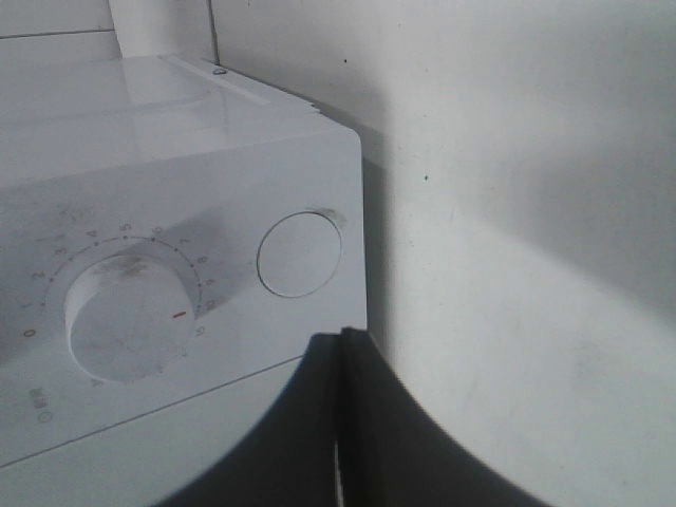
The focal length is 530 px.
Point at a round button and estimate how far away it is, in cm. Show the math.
Position in the image: (299, 255)
Opposite edges: (268, 287), (331, 223)
Span in pixels = sqrt((331 - 268)^2 + (287 - 223)^2) = 90 px
Actual span: about 3.5 cm
Distance from the camera = focal length * actual span / span in pixels = 530 * 3.5 / 90 = 20.6 cm
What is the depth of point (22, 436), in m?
0.180
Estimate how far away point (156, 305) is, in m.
0.168
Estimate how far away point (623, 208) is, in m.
0.127
